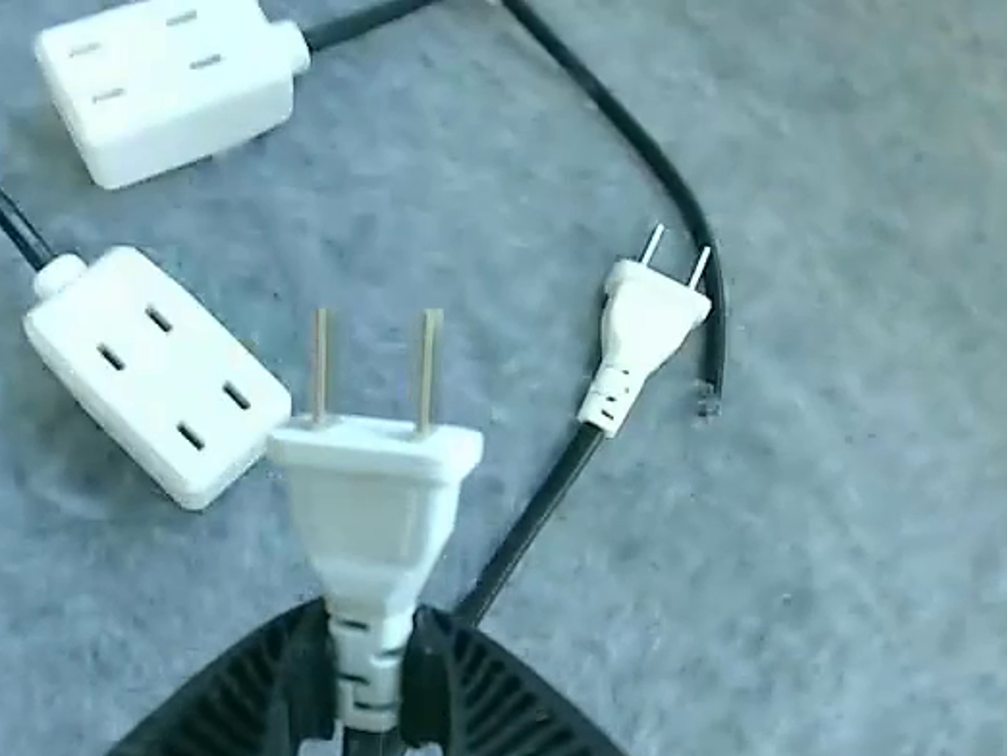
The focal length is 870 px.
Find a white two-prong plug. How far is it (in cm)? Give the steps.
Position in the image: (371, 481)
Edge pixels: (288, 487), (448, 537)
Size in pixels = sqrt((448 - 288)^2 + (537 - 487)^2) = 168 px
True size: about 2.1 cm
Depth = focal length * true size / size in pixels = 870 * 2.1 / 168 = 10.9 cm
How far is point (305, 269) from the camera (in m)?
0.200
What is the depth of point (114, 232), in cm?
19.6
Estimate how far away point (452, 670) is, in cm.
11.1
